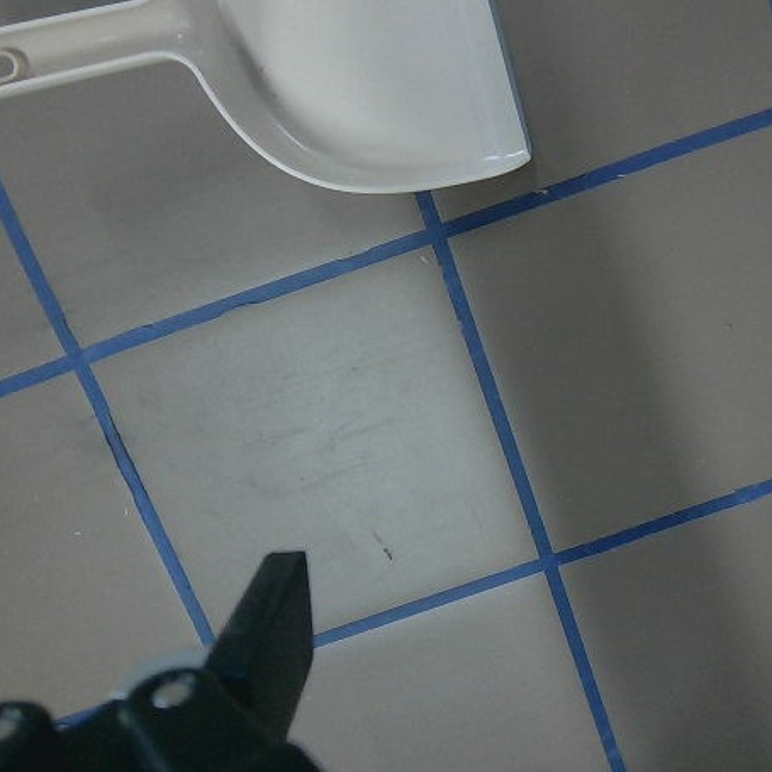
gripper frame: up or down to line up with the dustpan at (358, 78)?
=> up
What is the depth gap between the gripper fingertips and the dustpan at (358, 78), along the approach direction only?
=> 34.5 centimeters
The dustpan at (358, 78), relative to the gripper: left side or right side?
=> left
